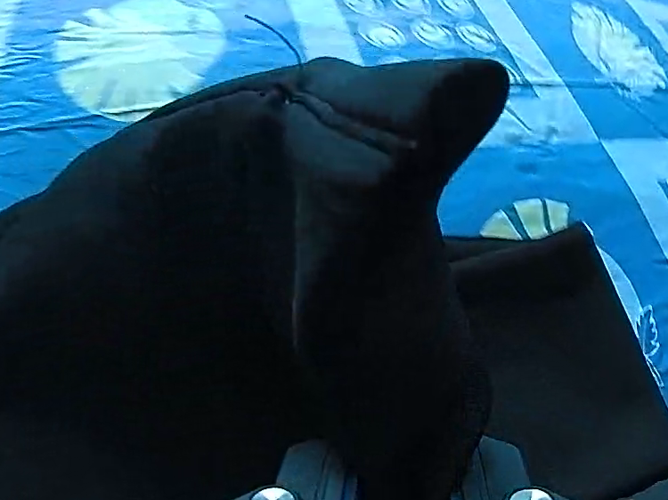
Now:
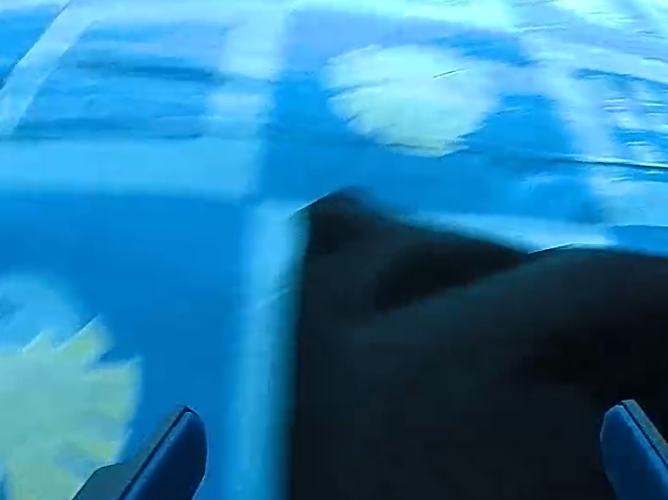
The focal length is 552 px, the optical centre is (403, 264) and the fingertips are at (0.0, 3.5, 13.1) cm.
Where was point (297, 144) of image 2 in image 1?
[23, 136]
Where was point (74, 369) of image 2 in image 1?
out of view
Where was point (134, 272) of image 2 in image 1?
out of view
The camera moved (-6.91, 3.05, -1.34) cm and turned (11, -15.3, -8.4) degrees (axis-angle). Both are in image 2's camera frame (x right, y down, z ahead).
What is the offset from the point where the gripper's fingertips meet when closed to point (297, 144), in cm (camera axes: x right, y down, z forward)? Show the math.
In image 1: (23, 136)
Lens distortion: too large to triangulate
Estimated depth ≈ 33.4 cm
Right of the camera ≈ -6.6 cm
Down from the camera ≈ -7.4 cm
Offset = (right, down, depth) - fingertips = (-6.6, -7.4, 33.4) - (0.0, 3.5, 13.1) = (-6.6, -10.9, 20.3) cm
Between the fingers? no
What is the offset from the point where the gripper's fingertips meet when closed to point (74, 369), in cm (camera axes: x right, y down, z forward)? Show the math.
In image 1: out of view, so can't triangulate
Estimated depth ≈ 21.9 cm
Right of the camera ≈ -15.2 cm
Down from the camera ≈ 4.9 cm
Offset = (right, down, depth) - fingertips = (-15.2, 4.9, 21.9) - (0.0, 3.5, 13.1) = (-15.2, 1.4, 8.8) cm
Between the fingers? no
